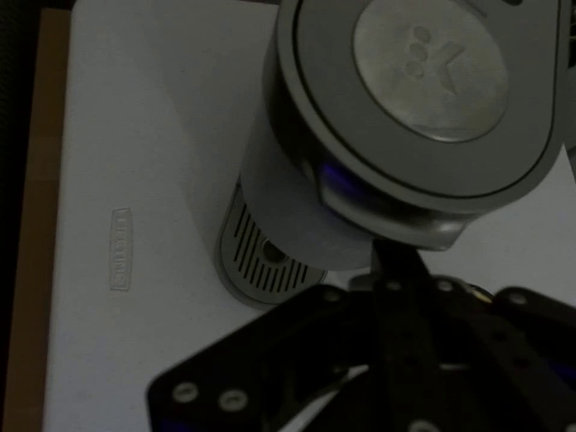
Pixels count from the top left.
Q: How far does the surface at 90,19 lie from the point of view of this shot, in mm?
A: 468 millimeters
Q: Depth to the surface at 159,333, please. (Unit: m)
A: 0.392 meters
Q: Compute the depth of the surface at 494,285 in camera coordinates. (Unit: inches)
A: 19.1 inches
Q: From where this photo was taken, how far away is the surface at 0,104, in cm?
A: 47.5 centimeters
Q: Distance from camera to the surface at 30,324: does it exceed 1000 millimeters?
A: No
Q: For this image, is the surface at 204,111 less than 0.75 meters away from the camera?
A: Yes
